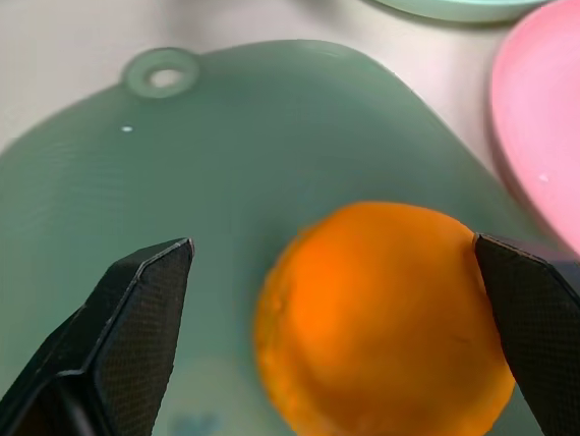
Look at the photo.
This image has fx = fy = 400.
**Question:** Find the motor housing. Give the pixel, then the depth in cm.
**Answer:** The camera can't see the motor housing from here.

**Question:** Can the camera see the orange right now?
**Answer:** yes

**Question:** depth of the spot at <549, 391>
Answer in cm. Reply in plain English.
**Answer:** Maybe 7.0 centimeters.

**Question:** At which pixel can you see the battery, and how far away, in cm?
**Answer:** The camera can't see the battery from here.

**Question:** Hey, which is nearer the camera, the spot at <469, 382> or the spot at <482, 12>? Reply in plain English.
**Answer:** The spot at <469, 382>, by the look of it.

